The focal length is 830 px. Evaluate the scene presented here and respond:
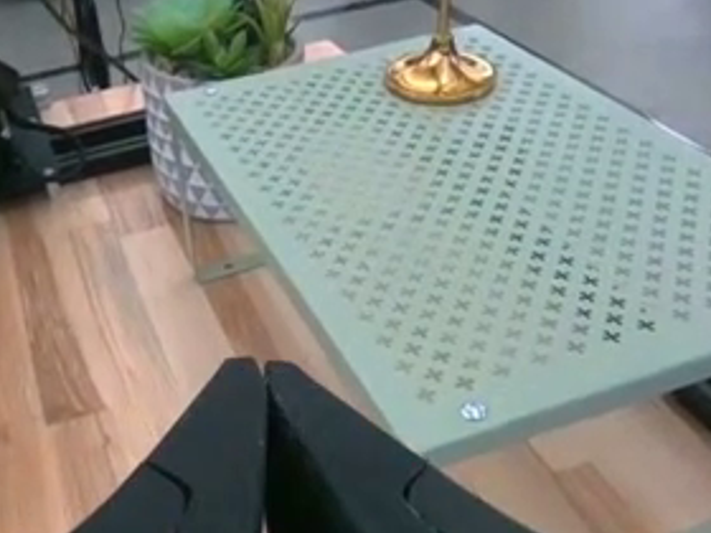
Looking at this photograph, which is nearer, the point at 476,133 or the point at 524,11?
the point at 476,133

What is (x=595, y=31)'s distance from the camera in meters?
2.96

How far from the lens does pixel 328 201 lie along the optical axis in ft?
1.38

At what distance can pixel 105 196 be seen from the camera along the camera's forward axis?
2.284 feet

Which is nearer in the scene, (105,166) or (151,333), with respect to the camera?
(151,333)

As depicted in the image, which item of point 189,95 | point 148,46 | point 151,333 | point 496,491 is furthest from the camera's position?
point 148,46

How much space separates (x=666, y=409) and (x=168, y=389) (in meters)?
0.30

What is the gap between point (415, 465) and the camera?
0.08 metres

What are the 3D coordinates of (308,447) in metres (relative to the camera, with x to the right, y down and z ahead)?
(-0.005, 0.017, 0.079)

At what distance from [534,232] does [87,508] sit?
27.7cm

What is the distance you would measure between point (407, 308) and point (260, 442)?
0.28 m

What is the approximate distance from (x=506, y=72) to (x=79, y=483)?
35.7 centimetres

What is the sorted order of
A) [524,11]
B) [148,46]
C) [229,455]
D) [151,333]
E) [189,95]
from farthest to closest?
1. [524,11]
2. [148,46]
3. [151,333]
4. [189,95]
5. [229,455]

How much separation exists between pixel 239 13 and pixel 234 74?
0.05 metres

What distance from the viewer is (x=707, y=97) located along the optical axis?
258.9 centimetres

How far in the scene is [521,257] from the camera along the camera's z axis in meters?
0.38

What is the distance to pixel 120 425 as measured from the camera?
49.4cm

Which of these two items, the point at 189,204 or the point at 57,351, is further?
the point at 189,204

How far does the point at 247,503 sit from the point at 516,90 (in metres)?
0.48

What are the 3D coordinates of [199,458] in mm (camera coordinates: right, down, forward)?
(-14, 17, 74)

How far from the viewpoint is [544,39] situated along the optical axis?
2917mm

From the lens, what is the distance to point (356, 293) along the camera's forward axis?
361mm

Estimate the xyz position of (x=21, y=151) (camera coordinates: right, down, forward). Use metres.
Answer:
(-0.298, -0.104, 0.699)
